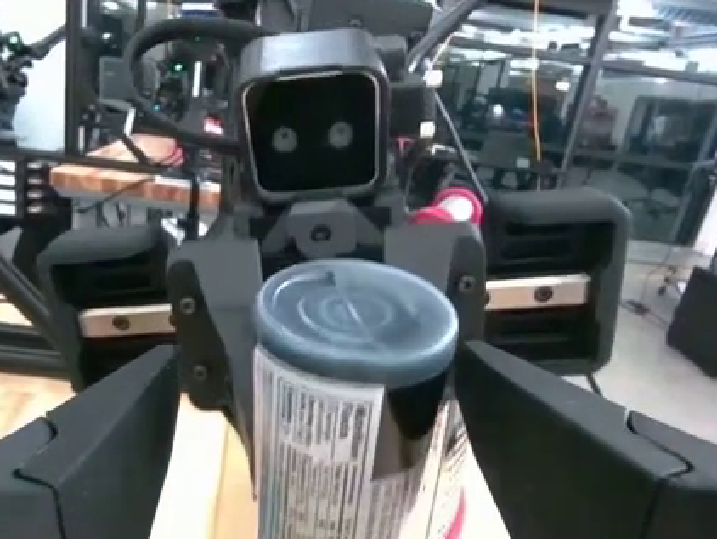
How much do I need to move up or down, in my own frame, to center the gripper on the dark cap at (354,325)? I need it in centimetres.
Answer:
up 2.0cm
How far from the camera would you say the dark cap at (354,325) is? I need it in centimetres.
Answer:
8.4cm
